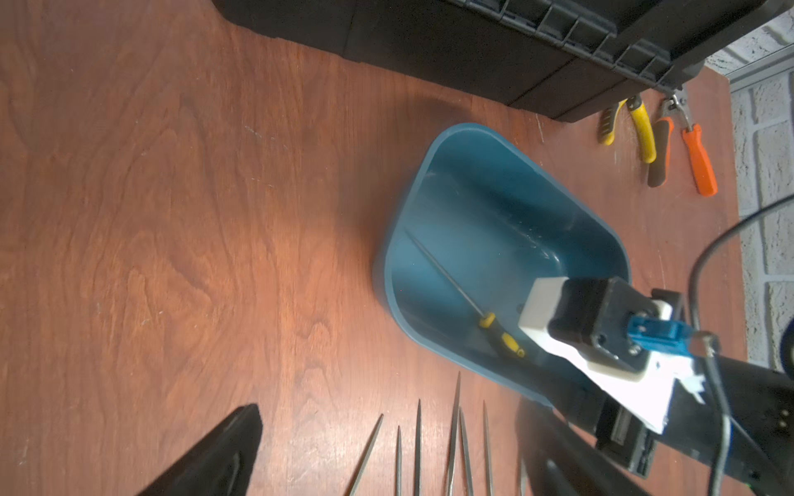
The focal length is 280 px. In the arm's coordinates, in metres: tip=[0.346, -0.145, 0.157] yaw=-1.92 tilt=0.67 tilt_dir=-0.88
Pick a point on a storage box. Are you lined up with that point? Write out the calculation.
Storage box: pixel (494, 205)
Going straight down, the gripper lands at: (327, 335)
Gap right in the picture ≈ 0.163 m
Gap up in the picture ≈ 0.114 m
Picture right, in the arm's axes = (cos(yaw), sin(yaw)) = (cos(-1.92), sin(-1.92)) = (-0.342, -0.940)
Picture up, in the arm's axes = (-sin(yaw), cos(yaw)) = (0.940, -0.342)
Move = gap right × picture right + gap up × picture up = 0.163 × (-0.342, -0.940) + 0.114 × (0.940, -0.342) = (0.051, -0.192) m
Goal = tip + move = (0.346, -0.145) + (0.051, -0.192) = (0.397, -0.337) m
Distance to move = √(0.051² + (-0.192)²) = 0.199 m
Lined up (within 0.02 m)? 0.199 ≥ 0.02, so no
